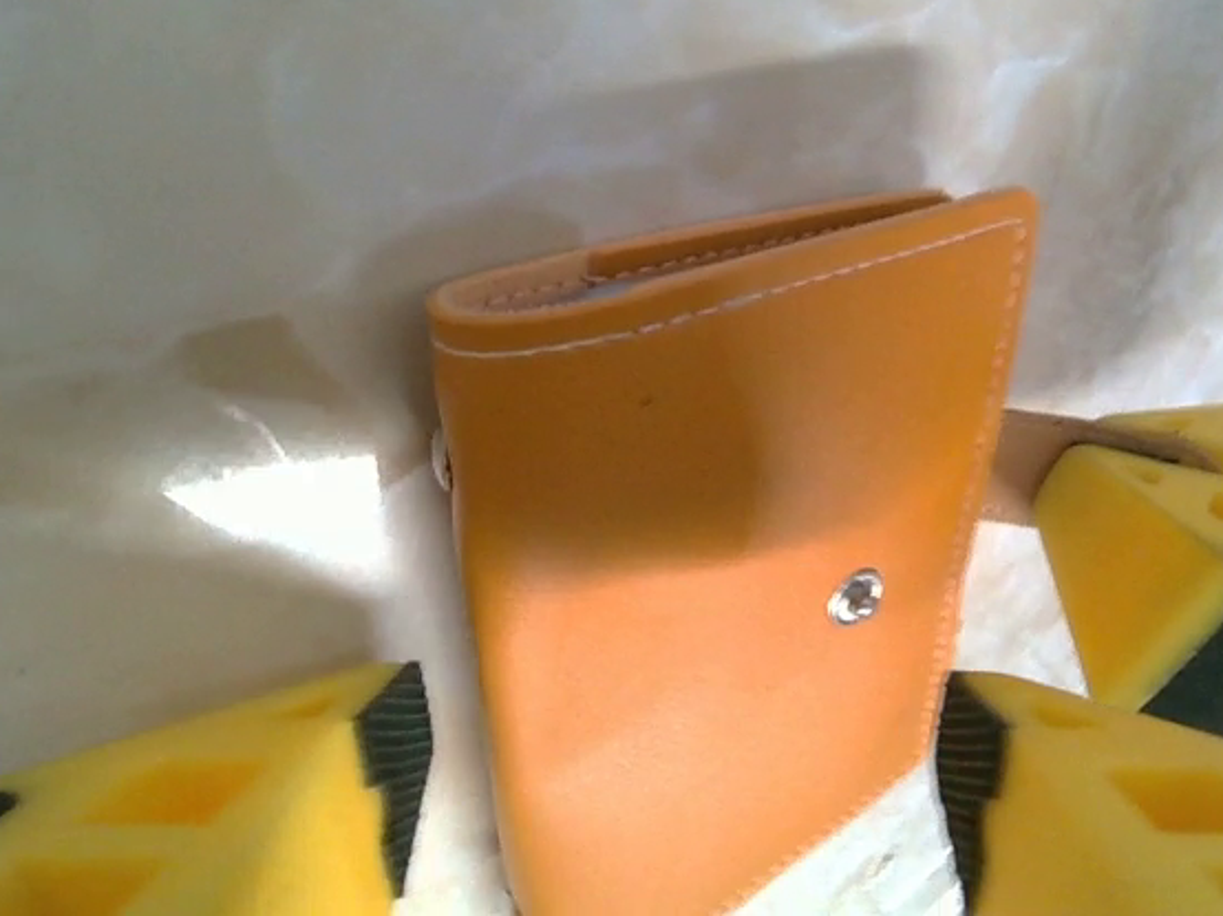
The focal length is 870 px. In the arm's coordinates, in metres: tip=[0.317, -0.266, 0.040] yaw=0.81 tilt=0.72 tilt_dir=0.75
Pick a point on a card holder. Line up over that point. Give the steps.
Card holder: pixel (736, 519)
Spot straight below the gripper: (640, 671)
Gap right in the image ≈ 0.012 m
Gap up in the image ≈ 0.017 m
Image right, in the arm's axes = (cos(yaw), sin(yaw)) = (cos(0.81), sin(0.81)) = (0.689, 0.724)
Image up, in the arm's axes = (-sin(yaw), cos(yaw)) = (-0.724, 0.689)
Move = gap right × image right + gap up × image up = 0.012 × (0.689, 0.724) + 0.017 × (-0.724, 0.689) = (-0.004, 0.020) m
Goal = tip + move = (0.317, -0.266) + (-0.004, 0.020) = (0.313, -0.246) m
Distance to move = √((-0.004)² + 0.020²) = 0.02040 m
Lined up already (within 0.02 m)? 0.02040 ≥ 0.02, so no
